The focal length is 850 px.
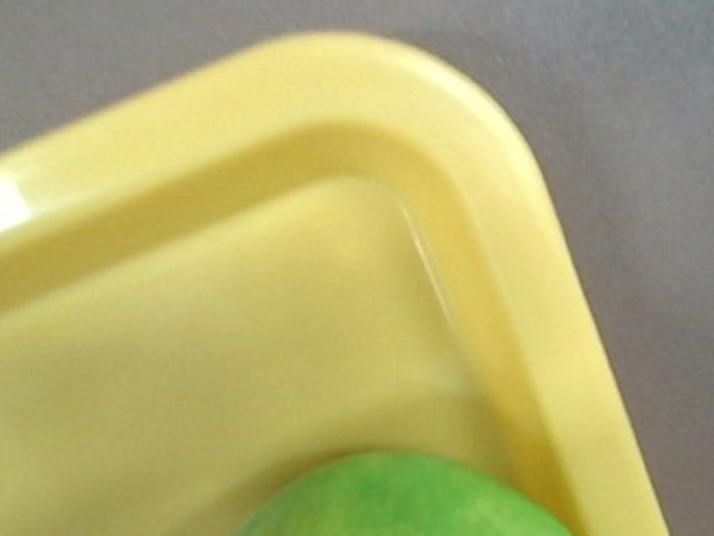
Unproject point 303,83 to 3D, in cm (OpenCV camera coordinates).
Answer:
(-0.8, -2.9, 14.0)

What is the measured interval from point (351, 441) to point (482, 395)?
0.029 metres

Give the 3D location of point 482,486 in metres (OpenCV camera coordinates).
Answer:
(0.022, 0.038, 0.141)

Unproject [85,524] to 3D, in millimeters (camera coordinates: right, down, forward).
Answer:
(-58, 55, 182)

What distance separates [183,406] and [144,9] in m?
0.079

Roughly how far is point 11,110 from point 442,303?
94 mm

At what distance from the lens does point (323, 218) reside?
0.169 meters

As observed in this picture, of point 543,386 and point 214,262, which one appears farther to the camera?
point 214,262

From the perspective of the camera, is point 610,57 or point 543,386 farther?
point 610,57

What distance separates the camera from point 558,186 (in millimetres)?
173

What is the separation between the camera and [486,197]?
0.464 feet

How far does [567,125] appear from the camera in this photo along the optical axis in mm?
171

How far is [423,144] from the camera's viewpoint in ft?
0.461

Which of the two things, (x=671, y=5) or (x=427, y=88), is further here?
(x=671, y=5)

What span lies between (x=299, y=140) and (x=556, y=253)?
48mm

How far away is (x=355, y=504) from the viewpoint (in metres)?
0.134

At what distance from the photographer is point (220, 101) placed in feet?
0.462

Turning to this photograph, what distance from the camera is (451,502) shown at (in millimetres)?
134

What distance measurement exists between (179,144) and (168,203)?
15 millimetres

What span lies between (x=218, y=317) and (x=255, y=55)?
5.7 cm

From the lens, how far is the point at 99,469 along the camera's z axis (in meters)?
0.180
